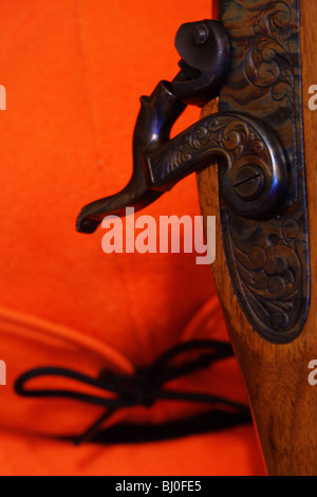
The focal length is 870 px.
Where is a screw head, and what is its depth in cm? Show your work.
Position in the image: (249, 182)
Edge pixels: (245, 199), (253, 164)
Apparent size = √((253 - 245)² + (199 - 164)²) = 36 px
Actual size ≈ 1.0 cm
Distance = focal length · actual size / apparent size = 870 · 1.0 / 36 = 24.2 cm
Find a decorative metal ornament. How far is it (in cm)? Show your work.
Position in the image: (239, 149)
Edge pixels: (223, 0), (267, 339)
Apparent size = √((267 - 223)² + (339 - 0)²) = 342 px
Actual size ≈ 10.2 cm
Distance = focal length · actual size / apparent size = 870 · 10.2 / 342 = 25.9 cm
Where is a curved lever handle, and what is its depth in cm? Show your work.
Position in the image: (199, 141)
Edge pixels: (91, 232), (226, 37)
Apparent size = √((226 - 91)² + (232 - 37)²) = 237 px
Actual size ≈ 7.2 cm
Distance = focal length · actual size / apparent size = 870 · 7.2 / 237 = 26.4 cm
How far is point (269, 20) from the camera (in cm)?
25.6
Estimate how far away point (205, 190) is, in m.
0.271
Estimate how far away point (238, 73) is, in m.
0.262
